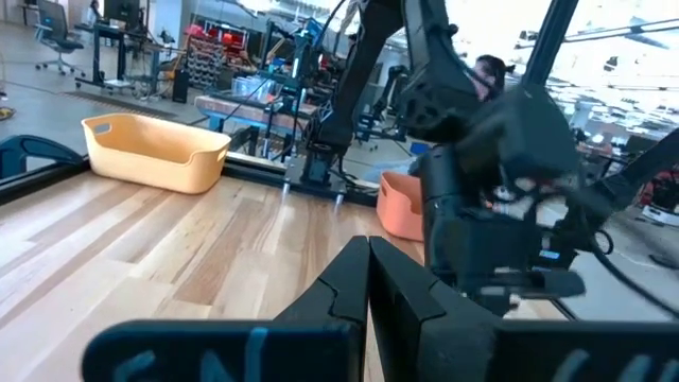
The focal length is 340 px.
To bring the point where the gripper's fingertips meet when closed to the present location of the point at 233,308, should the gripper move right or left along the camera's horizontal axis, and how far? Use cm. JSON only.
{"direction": "left", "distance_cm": 11.4}

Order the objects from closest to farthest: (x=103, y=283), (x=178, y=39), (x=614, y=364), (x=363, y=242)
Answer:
(x=614, y=364) → (x=363, y=242) → (x=103, y=283) → (x=178, y=39)

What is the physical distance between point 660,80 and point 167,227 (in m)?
5.29

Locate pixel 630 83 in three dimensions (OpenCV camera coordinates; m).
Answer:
(3.387, -1.297, 3.983)

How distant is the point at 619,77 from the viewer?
4.01m

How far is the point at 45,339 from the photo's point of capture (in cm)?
25.0

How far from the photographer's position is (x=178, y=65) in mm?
4381

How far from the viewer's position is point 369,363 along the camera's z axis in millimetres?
304

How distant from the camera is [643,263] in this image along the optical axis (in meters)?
3.24

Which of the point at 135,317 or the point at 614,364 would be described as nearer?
the point at 614,364

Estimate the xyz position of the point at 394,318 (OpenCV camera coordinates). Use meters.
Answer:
(0.011, 0.027, 0.075)

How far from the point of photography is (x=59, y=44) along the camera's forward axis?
4274mm

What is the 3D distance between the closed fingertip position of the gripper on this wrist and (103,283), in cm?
31.7

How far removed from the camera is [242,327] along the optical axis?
35 mm

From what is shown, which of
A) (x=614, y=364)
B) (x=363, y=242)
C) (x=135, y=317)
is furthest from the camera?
(x=135, y=317)

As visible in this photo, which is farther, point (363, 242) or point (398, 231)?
point (398, 231)

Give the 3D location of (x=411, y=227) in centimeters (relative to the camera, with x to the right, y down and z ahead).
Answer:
(11.5, 5.5, 56.8)

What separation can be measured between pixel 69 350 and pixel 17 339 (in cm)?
3.7

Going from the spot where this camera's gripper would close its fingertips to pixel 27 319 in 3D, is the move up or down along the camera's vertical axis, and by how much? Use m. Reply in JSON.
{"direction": "down", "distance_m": 0.077}

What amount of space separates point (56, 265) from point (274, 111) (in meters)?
1.45

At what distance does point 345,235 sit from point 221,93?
1493 mm

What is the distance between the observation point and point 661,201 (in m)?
4.49

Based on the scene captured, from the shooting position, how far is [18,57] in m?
4.25

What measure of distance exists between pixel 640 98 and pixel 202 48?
5.33m

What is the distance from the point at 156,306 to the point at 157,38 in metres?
4.96

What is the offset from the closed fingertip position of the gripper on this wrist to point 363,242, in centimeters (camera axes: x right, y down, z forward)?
(-0.4, -0.5, -1.0)
